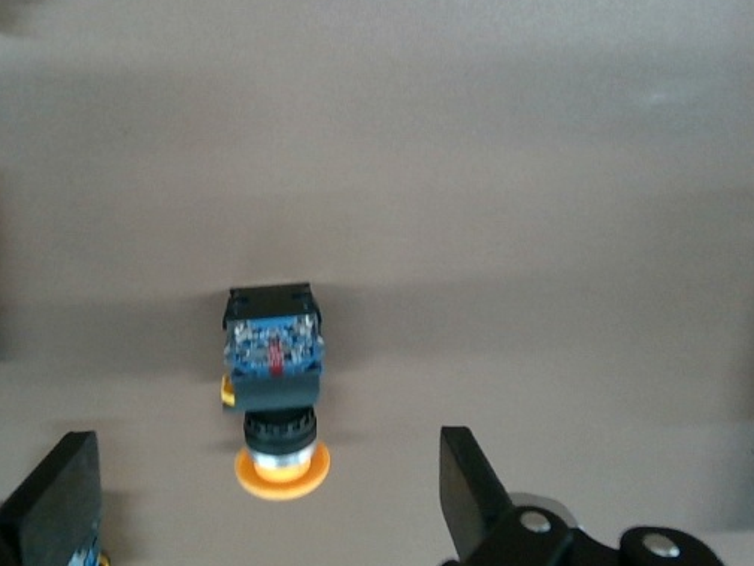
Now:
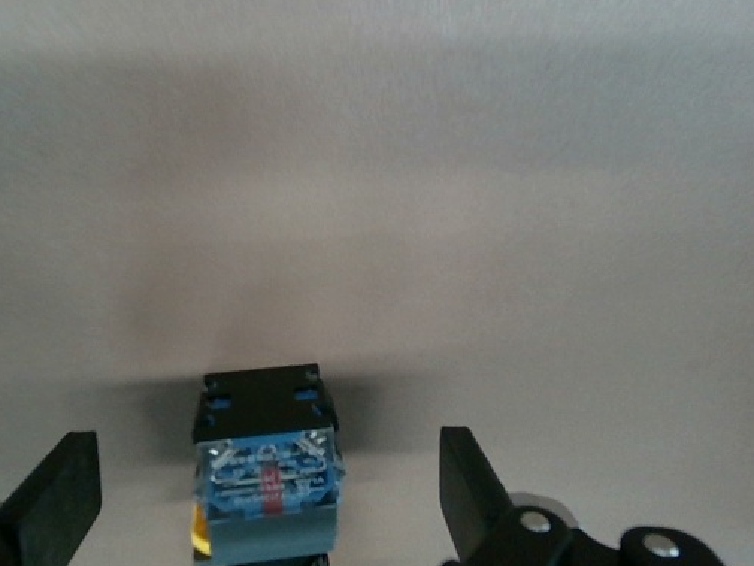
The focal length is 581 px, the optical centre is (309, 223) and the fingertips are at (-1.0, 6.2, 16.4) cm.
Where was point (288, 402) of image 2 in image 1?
[288, 302]
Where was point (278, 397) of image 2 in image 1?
[281, 299]
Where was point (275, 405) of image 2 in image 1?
[279, 303]
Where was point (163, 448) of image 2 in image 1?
[201, 341]
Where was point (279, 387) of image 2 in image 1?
[282, 294]
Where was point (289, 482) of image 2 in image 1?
[287, 353]
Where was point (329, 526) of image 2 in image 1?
[314, 386]
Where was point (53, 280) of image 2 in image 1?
[128, 220]
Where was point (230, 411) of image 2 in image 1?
[248, 307]
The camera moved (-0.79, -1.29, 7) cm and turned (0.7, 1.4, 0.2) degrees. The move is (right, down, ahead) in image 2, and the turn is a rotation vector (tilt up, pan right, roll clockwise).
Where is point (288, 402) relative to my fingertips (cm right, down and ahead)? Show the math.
Same point in image 1: (288, 302)
Lens distortion: small
Without the rotation = (288, 302) rotated by (-0.7, -1.4, -0.2) degrees = (274, 309)
Parallax in y = 309 - 402 = -93 px
Pixels from centre = 309 - 223 = 86 px
Depth = (focal length * move down - pixels from centre * move ahead) / parallax = (581 * (-1.29) - 86 * 7) / (-93) = (-749.49 - 602) / (-93) = -1351.49 / (-93) = 14.5 cm
Right of the camera = (x - centre x) * depth / focal length = (288 - 309) * 14.5 / 581 = -0.5 cm
Down from the camera = (y - centre y) * depth / focal length = (402 - 223) * 14.5 / 581 = 4.5 cm
Offset = (right, down, depth) - fingertips = (-0.5, 4.5, 14.5) - (-1.0, 6.2, 16.4) = (0.5, -1.7, -1.9) cm
Between the fingers? no
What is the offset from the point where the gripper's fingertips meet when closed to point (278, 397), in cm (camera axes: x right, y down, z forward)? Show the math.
Same point in image 1: (281, 299)
Lens distortion: small
Without the rotation = (281, 299) rotated by (-0.7, -1.4, -0.2) degrees = (267, 306)
Parallax in y = 306 - 397 = -91 px
Pixels from centre = 306 - 223 = 83 px
Depth = (focal length * move down - pixels from centre * move ahead) / parallax = (581 * (-1.29) - 83 * 7) / (-91) = (-749.49 - 581) / (-91) = -1330.49 / (-91) = 14.6 cm
Right of the camera = (x - centre x) * depth / focal length = (278 - 309) * 14.6 / 581 = -0.8 cm
Down from the camera = (y - centre y) * depth / focal length = (397 - 223) * 14.6 / 581 = 4.4 cm
Offset = (right, down, depth) - fingertips = (-0.8, 4.4, 14.6) - (-1.0, 6.2, 16.4) = (0.2, -1.8, -1.8) cm
Between the fingers? no
